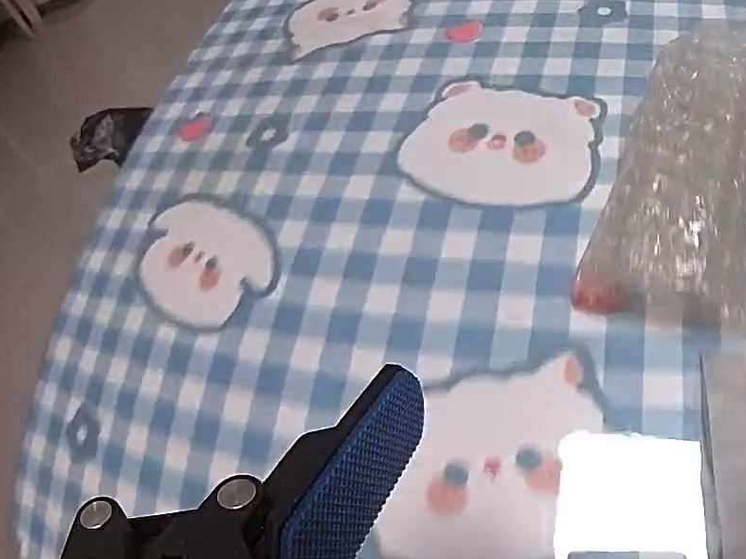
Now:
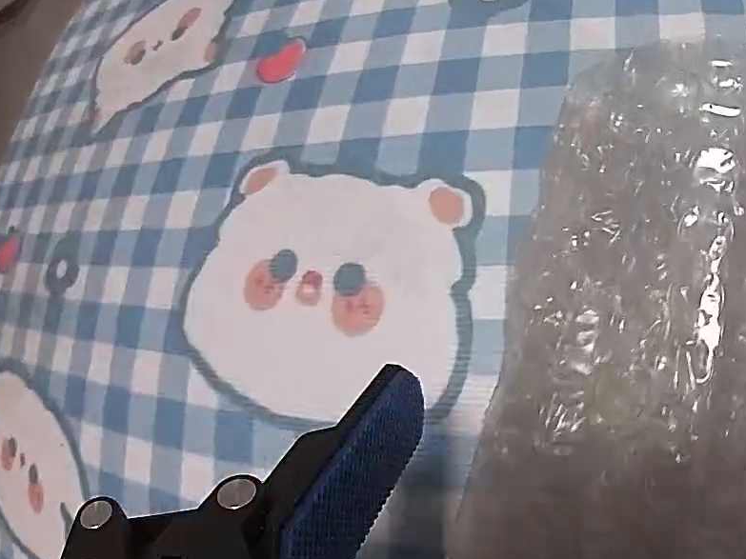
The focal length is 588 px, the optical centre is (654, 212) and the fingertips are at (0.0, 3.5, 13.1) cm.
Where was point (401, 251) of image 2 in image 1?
[557, 127]
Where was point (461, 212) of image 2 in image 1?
[593, 111]
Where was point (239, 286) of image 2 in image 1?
[444, 140]
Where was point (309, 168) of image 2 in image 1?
[494, 86]
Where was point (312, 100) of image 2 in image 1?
[492, 53]
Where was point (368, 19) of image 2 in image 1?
[525, 16]
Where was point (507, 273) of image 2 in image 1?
[619, 139]
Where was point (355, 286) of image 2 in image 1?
[528, 141]
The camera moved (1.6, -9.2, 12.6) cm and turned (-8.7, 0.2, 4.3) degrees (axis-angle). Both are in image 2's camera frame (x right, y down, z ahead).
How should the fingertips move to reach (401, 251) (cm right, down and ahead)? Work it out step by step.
Same point in image 1: (557, 127)
Lens distortion: noticeable, but triangulation still works here
Without the rotation = (557, 127) rotated by (8.7, -0.2, -4.3) degrees = (542, 41)
Parallax in y = 41 − 251 = -210 px
Pixels from centre = 41 − 212 = -171 px
Depth = (focal length × move down − pixels from centre × move ahead) ÷ parallax = (588 × (-9.2) − (-171) × 12.6) ÷ (-210) = (-5409.6 − (-2154.6)) ÷ (-210) = -3255 ÷ (-210) = 15.5 cm
Right of the camera ≈ -7.2 cm
Down from the camera ≈ 1.1 cm
Offset = (right, down, depth) − fingertips = (-7.2, 1.1, 15.5) − (0.0, 3.5, 13.1) = (-7.2, -2.4, 2.4) cm
Is that point where the fingertips would close? no
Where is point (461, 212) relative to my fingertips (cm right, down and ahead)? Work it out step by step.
Same point in image 1: (593, 111)
Lens distortion: small
Without the rotation = (593, 111) rotated by (8.7, -0.2, -4.3) degrees = (577, 21)
Parallax in y = 21 − 212 = -191 px
Pixels from centre = 21 − 212 = -191 px
Depth = (focal length × move down − pixels from centre × move ahead) ÷ parallax = (588 × (-9.2) − (-191) × 12.6) ÷ (-191) = (-5409.6 − (-2406.6)) ÷ (-191) = -3003 ÷ (-191) = 15.7 cm
Right of the camera ≈ -5.4 cm
Down from the camera ≈ 0.0 cm
Offset = (right, down, depth) − fingertips = (-5.4, 0.0, 15.7) − (0.0, 3.5, 13.1) = (-5.4, -3.5, 2.6) cm
Is that point where the fingertips would close? no
